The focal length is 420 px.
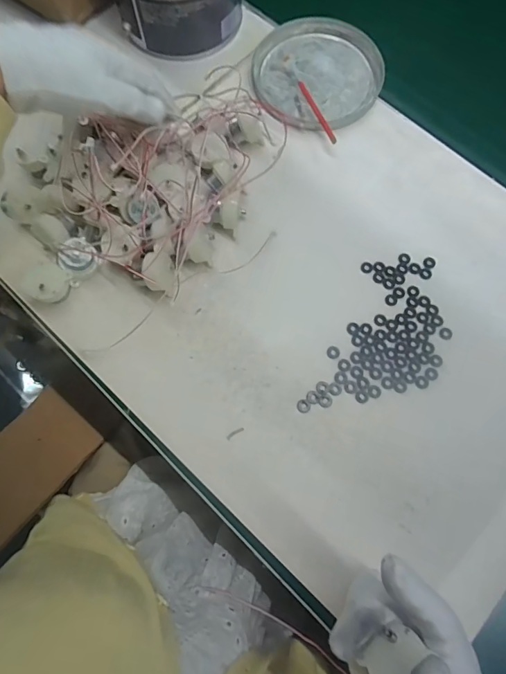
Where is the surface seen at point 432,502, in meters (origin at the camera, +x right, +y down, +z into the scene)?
(0.135, 0.125, 0.315)

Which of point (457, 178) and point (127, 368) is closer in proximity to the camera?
point (127, 368)

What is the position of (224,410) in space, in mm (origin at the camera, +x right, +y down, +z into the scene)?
(-22, 59, 332)

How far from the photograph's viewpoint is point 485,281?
1.207ft

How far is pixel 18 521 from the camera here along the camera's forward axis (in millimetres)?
480

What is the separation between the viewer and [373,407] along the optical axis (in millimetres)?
336

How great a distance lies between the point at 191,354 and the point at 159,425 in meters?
0.062

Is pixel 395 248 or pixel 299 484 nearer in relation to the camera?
pixel 299 484

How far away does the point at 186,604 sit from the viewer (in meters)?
0.313

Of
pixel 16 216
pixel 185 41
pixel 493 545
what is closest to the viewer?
pixel 493 545

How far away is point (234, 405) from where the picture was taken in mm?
333

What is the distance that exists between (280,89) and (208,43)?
0.090 meters

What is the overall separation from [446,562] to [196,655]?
18.5cm

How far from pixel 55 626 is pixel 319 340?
0.845 ft

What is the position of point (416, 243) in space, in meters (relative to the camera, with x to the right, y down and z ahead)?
(0.148, -0.085, 0.378)

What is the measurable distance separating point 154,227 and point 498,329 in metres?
0.305

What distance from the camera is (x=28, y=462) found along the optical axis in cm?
51.5

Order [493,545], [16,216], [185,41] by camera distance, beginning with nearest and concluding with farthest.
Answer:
[493,545]
[16,216]
[185,41]

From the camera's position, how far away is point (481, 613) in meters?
0.293

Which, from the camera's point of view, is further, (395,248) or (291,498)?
(395,248)

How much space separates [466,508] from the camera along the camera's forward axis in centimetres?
31.4

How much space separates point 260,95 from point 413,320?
0.274 m

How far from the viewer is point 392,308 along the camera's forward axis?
0.360m
